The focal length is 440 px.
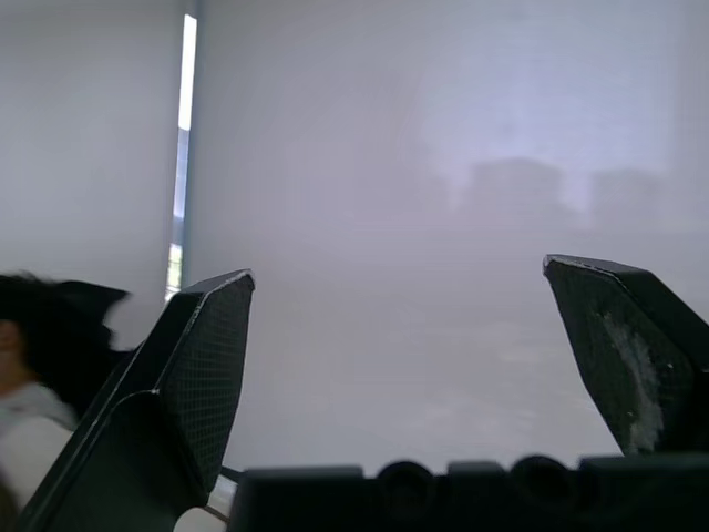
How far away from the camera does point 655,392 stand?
0.065m

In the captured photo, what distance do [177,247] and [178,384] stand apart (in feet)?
3.318

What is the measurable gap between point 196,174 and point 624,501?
103.0 cm

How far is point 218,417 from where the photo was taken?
79mm

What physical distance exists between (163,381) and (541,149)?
0.684 metres

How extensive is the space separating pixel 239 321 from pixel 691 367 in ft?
0.261

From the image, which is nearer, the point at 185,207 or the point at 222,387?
the point at 222,387

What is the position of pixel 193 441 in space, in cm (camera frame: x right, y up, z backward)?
(-2.6, -2.8, -6.9)

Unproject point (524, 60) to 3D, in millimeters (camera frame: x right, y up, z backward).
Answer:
(260, 313, -653)

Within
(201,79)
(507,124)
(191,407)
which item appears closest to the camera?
(191,407)

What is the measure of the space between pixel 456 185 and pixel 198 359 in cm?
67.2

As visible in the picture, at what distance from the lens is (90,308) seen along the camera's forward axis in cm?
85.1

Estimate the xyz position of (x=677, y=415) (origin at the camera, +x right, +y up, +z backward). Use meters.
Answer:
(0.047, -0.021, -0.062)

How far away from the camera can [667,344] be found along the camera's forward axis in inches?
2.45

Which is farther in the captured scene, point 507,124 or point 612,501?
point 507,124

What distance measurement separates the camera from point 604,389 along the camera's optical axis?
7.9cm

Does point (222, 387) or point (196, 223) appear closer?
point (222, 387)

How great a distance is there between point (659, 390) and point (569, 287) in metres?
0.030

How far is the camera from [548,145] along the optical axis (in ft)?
2.091

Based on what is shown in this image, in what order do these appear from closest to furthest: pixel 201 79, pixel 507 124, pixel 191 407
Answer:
pixel 191 407
pixel 507 124
pixel 201 79

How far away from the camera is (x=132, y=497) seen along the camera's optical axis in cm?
6.0

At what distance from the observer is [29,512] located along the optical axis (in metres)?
0.053

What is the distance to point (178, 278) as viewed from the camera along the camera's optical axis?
3.284ft
